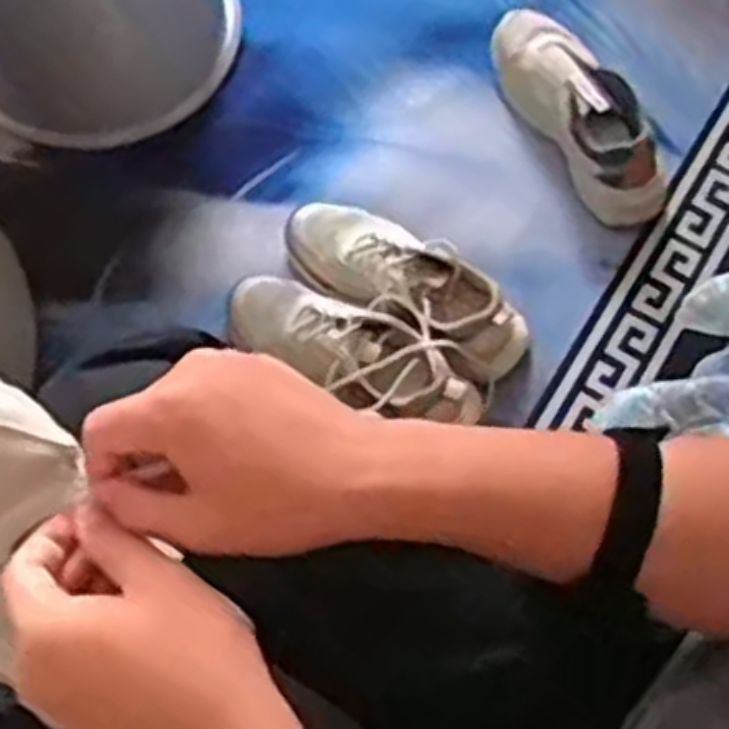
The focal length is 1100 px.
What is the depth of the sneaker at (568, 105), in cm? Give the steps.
Edge pixels: (508, 12), (657, 214)
Real span across the view ≈ 29.0 cm
Span in the image = sqrt((657 - 508)^2 + (214 - 12)^2) = 251 px
Distance from the camera = focal length * real span / span in the image = 1100 * 29.0 / 251 = 127.1 cm
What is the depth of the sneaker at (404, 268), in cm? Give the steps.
Edge pixels: (289, 216), (525, 353)
Real span across the view ≈ 29.2 cm
Span in the image = sqrt((525 - 289)^2 + (353 - 216)^2) = 273 px
Distance from the camera = focal length * real span / span in the image = 1100 * 29.2 / 273 = 117.7 cm
